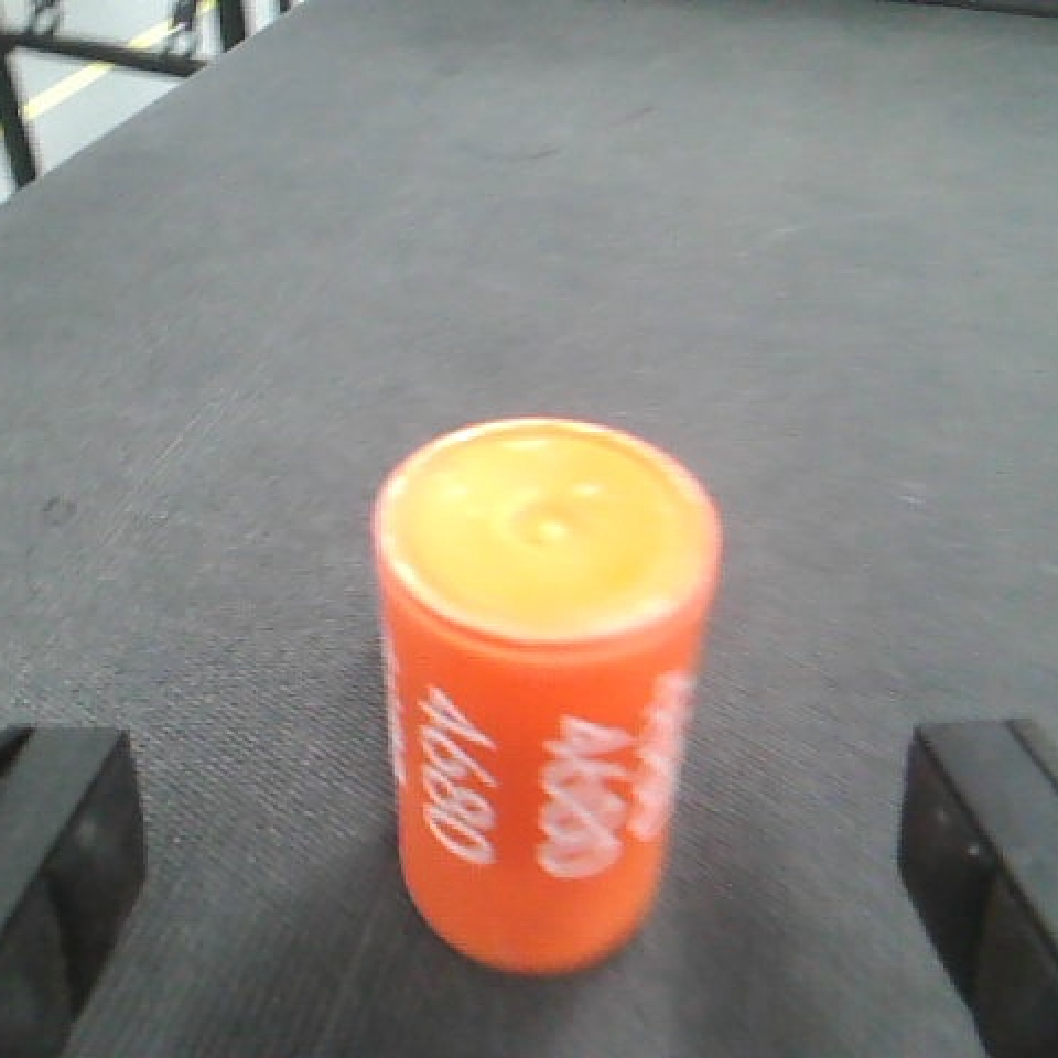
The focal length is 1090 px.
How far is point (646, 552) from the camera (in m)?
0.130
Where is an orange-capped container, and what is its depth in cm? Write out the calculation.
Pixel: (549, 545)
Edge pixels: (389, 695), (688, 695)
Size in the image = 688 - 389 = 299 px
Actual size ≈ 3.9 cm
Distance from the camera = focal length * actual size / size in the image = 1090 * 3.9 / 299 = 14.2 cm
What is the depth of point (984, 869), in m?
0.092
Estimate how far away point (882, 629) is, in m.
0.232
